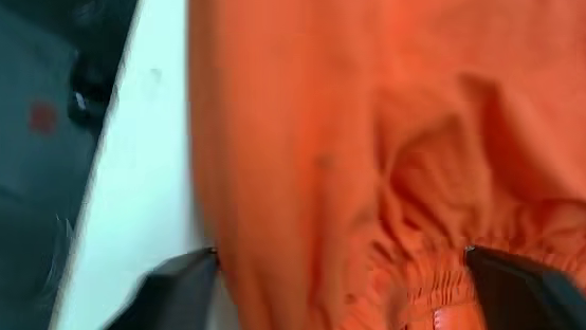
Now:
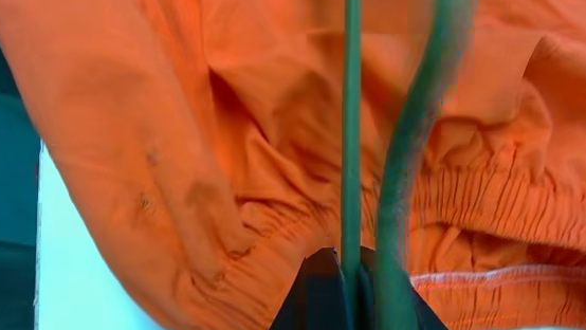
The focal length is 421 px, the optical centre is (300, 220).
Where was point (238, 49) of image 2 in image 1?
[405, 108]
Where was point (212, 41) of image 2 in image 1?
[380, 93]
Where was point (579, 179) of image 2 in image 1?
out of view
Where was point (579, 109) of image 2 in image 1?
out of view
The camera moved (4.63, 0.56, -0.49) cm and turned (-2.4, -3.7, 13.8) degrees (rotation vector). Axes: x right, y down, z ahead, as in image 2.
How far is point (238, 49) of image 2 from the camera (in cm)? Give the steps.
Same point in image 1: (405, 108)
Lens distortion: small
Without the rotation = (405, 108) rotated by (2.4, 3.7, -13.8) degrees = (403, 61)
Shift in x = 403 − 238 = 165 px
Pixels from centre = 403 − 300 = 103 px
Depth = (focal length × move right − pixels from centre × move ahead) / shift = (421 × 4.63 − 103 × (-0.49)) / 165 = (1949.23 − (-50.47)) / 165 = 1999.7 / 165 = 12.1 cm
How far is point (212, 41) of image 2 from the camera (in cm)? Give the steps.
Same point in image 1: (380, 93)
Lens distortion: small
Without the rotation = (380, 93) rotated by (2.4, 3.7, -13.8) degrees = (374, 53)
Shift in x = 374 − 212 = 162 px
Pixels from centre = 374 − 300 = 74 px
Depth = (focal length × move right − pixels from centre × move ahead) / shift = (421 × 4.63 − 74 × (-0.49)) / 162 = (1949.23 − (-36.26)) / 162 = 1985.49 / 162 = 12.3 cm
